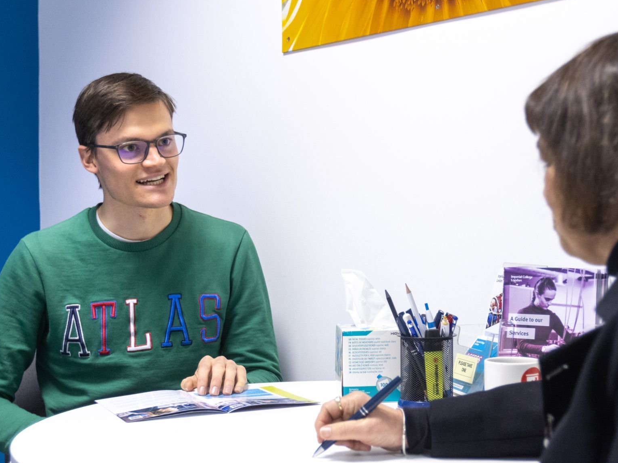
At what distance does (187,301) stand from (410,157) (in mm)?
611

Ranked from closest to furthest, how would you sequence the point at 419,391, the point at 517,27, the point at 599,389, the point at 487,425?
the point at 599,389
the point at 487,425
the point at 419,391
the point at 517,27

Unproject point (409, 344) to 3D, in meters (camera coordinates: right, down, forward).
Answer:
(0.16, 0.18, 1.29)

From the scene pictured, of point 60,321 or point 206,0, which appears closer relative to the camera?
point 60,321

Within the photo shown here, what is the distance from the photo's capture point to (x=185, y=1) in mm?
2368

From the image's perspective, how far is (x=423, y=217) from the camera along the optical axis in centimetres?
174

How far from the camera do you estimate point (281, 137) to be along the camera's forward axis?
208cm

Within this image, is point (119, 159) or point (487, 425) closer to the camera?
point (487, 425)

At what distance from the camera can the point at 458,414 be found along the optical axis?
1074 millimetres

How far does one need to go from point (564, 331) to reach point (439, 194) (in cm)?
54

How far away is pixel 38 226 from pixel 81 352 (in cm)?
122

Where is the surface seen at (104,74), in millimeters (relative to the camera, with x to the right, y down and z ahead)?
(-653, -506, 2739)

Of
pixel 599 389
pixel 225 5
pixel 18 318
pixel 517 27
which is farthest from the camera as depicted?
pixel 225 5

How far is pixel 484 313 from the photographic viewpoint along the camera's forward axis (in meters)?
1.62

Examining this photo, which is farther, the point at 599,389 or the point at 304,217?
the point at 304,217

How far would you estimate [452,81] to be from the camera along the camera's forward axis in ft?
5.53

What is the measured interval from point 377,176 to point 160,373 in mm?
656

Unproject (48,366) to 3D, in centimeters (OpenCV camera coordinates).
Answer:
(-59, 31, 194)

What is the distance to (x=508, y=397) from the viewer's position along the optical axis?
3.50 feet

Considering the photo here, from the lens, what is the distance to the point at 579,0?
148 cm

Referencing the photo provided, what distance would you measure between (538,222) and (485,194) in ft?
0.46

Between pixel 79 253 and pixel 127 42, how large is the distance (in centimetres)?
93

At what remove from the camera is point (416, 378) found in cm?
130
